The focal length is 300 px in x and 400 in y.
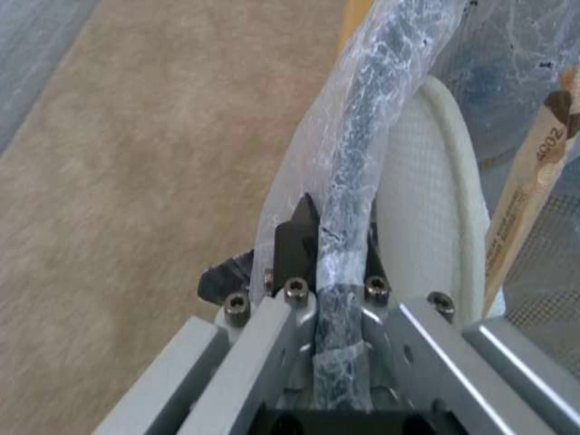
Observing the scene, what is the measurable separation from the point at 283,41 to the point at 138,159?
1.175 feet

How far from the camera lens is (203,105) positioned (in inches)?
21.11

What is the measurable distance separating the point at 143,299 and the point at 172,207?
0.363ft

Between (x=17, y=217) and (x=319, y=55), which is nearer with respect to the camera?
(x=17, y=217)

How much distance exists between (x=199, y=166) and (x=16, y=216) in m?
0.26

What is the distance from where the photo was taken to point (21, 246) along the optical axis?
393 mm

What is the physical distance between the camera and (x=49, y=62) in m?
0.56

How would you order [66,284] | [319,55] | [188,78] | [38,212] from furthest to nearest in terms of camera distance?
[319,55] → [188,78] → [38,212] → [66,284]

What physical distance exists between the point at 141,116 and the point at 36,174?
16.7 centimetres

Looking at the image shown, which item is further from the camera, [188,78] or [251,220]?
[188,78]

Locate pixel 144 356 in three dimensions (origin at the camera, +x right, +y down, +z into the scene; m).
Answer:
(-0.174, 0.123, 0.350)

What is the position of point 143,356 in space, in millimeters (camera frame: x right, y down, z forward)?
(-175, 123, 350)

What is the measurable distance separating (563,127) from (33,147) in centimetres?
62.2

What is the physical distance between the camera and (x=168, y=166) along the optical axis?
0.47 metres

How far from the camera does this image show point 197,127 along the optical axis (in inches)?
20.15

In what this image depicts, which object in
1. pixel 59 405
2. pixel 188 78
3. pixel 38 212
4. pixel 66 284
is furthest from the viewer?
pixel 188 78

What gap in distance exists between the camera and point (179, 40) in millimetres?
613

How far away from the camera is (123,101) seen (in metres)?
0.52

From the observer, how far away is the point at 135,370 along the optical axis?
1.129 ft

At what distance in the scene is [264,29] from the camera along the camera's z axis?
65.6 centimetres

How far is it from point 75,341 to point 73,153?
0.782ft

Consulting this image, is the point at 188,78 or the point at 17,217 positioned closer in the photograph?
the point at 17,217

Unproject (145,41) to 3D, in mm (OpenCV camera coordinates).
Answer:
(-297, -276, 604)
